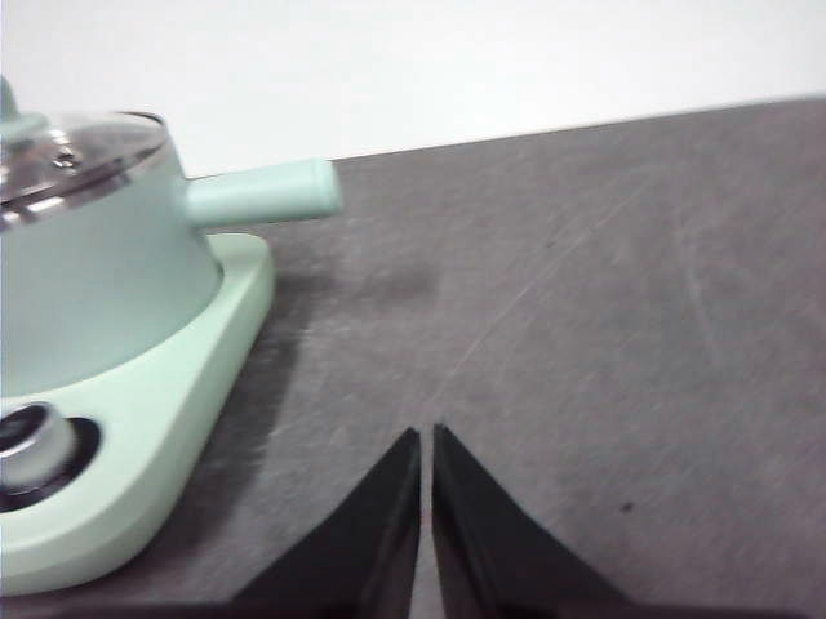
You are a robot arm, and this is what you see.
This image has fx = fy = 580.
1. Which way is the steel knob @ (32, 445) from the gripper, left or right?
left
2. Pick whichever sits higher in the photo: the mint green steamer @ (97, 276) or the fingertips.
the mint green steamer @ (97, 276)
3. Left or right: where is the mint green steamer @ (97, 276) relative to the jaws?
left
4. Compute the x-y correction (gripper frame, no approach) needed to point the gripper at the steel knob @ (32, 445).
left by 5.9 in, down by 2.3 in
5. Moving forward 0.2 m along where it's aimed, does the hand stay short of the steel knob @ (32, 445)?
no
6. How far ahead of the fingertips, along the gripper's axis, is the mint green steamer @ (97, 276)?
6.0 in
